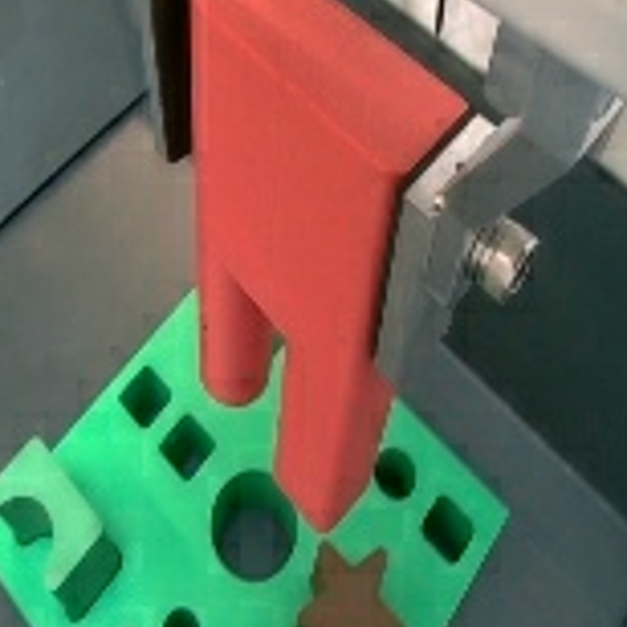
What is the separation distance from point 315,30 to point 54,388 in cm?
39.0

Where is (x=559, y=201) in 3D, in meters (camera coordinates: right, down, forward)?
(0.151, -0.051, 0.405)

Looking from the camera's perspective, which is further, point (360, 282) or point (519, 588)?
point (519, 588)

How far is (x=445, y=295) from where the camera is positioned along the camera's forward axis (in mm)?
117

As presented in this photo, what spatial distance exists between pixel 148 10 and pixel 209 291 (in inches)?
2.30

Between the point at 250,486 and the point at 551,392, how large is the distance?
215 millimetres

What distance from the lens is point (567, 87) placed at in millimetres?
93

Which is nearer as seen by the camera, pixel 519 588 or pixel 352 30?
pixel 352 30

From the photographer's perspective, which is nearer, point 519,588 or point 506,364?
point 519,588

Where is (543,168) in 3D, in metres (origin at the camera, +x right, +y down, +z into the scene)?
(0.035, -0.017, 0.101)

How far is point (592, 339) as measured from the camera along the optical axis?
42.3 centimetres

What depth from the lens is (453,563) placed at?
0.405 metres

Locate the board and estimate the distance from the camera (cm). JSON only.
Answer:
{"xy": [99, 559], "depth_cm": 33.1}

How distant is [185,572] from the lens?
36.2 cm

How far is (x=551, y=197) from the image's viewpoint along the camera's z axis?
1.339 feet

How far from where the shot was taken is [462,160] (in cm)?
10.9

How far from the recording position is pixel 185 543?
369 mm

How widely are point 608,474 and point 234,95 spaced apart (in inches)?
15.71
